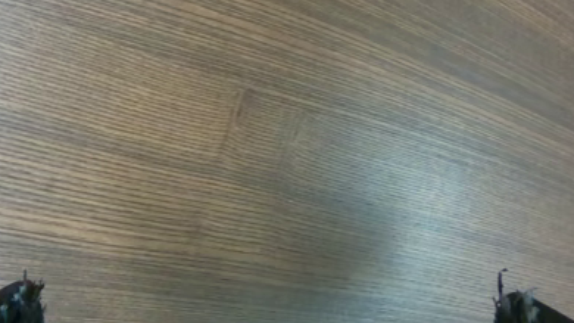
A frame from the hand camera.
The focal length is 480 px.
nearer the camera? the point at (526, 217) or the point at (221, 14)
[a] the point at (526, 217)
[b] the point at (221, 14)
b

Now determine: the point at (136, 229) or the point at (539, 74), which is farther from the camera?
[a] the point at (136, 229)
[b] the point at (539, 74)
b

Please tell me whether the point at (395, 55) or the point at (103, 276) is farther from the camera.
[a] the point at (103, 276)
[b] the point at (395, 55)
b

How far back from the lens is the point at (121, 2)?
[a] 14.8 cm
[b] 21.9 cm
b

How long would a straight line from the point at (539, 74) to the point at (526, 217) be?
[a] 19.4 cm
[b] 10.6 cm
b

